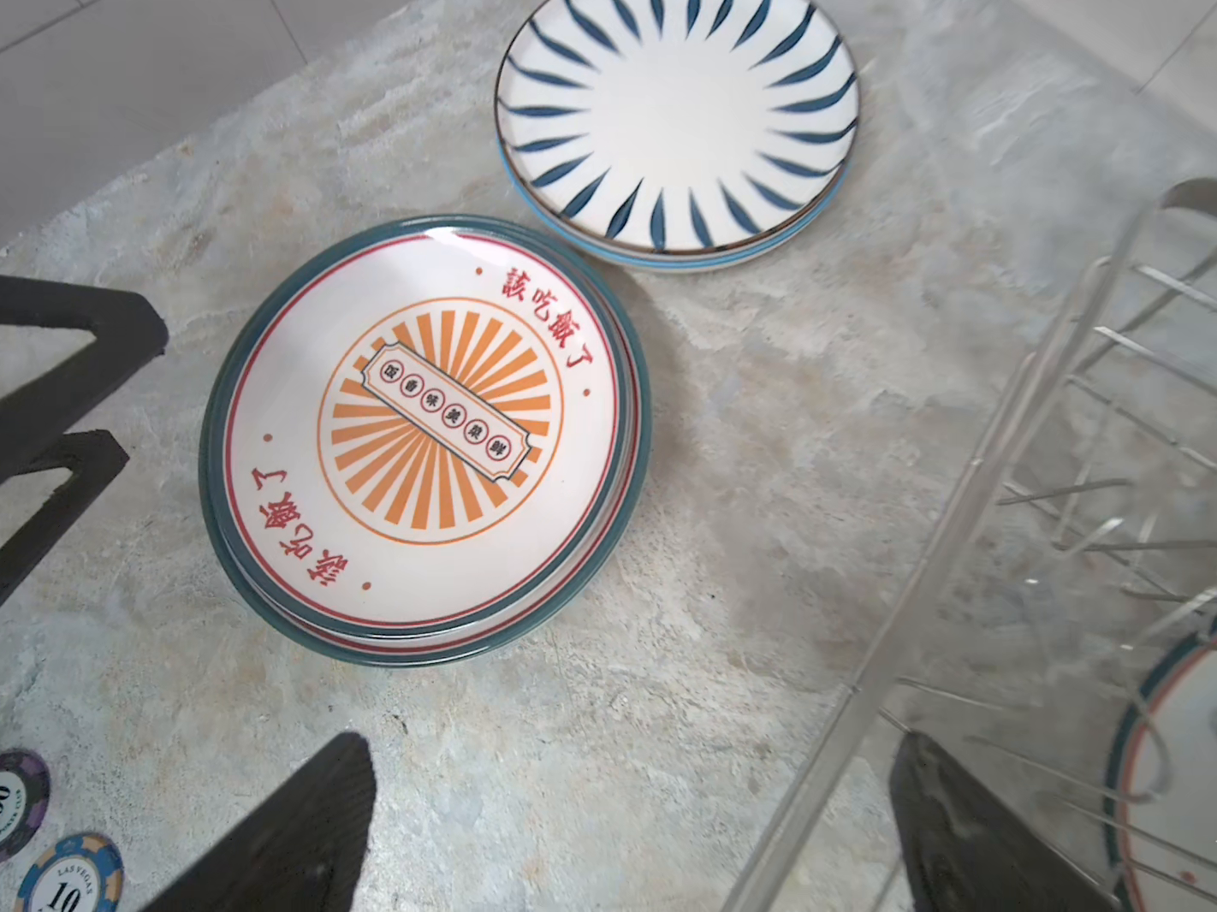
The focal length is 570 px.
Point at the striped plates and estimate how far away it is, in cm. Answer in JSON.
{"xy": [679, 104], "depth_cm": 33.5}
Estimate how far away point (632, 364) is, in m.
0.262
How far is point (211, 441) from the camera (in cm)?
25.1
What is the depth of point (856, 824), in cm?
23.4
